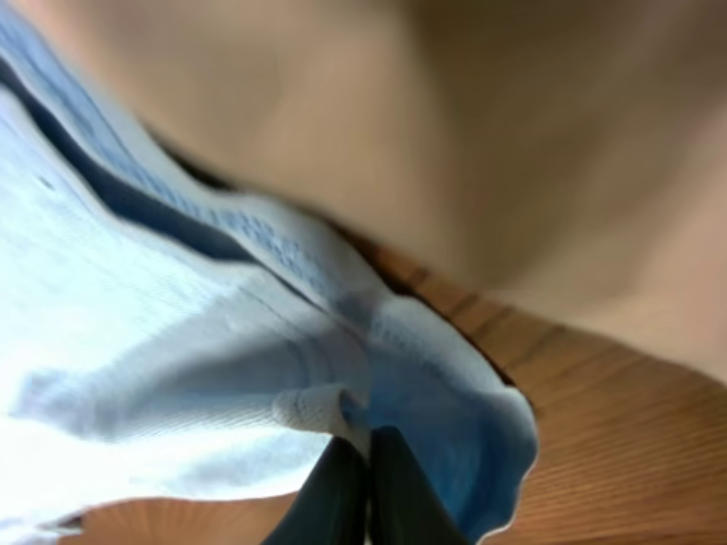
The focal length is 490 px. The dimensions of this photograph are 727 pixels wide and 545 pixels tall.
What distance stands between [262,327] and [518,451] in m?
0.073

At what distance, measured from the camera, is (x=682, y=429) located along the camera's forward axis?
113mm

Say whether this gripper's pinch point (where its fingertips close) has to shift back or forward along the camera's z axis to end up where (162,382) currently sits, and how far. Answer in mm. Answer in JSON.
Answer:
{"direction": "forward", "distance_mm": 43}

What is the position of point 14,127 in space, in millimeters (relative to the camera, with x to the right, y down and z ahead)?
(-58, -24, 81)

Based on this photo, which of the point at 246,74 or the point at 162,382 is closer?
the point at 246,74

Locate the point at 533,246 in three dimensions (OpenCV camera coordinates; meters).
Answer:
(0.027, -0.004, 0.078)

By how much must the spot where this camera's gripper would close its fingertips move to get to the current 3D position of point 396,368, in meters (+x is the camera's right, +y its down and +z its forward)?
(0.007, -0.013, 0.017)

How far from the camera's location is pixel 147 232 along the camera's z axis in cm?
9.6

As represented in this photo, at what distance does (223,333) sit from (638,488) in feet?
0.422

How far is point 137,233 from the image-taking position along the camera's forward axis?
0.317 ft

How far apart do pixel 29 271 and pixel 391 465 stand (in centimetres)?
9.6

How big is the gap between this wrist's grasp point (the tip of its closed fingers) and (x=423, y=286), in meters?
0.034

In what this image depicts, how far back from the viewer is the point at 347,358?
0.369 ft

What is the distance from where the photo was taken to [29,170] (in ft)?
0.290

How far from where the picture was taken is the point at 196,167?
8.2 centimetres

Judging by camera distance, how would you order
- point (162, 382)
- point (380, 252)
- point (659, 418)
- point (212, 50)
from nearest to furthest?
point (212, 50), point (380, 252), point (659, 418), point (162, 382)

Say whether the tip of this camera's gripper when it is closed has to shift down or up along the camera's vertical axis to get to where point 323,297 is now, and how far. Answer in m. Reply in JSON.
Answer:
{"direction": "up", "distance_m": 0.029}

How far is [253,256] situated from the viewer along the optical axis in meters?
0.095

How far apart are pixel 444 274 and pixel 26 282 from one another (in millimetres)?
101

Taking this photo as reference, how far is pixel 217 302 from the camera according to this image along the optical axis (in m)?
0.108

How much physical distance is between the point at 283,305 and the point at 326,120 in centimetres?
4.6

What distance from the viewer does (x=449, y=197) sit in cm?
7.5

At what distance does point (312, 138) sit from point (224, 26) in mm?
19

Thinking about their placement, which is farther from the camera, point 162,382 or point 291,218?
point 162,382

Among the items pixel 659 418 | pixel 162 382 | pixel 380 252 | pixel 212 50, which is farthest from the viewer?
pixel 162 382

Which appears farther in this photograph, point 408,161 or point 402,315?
point 402,315

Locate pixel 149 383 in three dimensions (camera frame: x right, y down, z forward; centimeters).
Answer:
(-6.1, 3.2, 14.1)
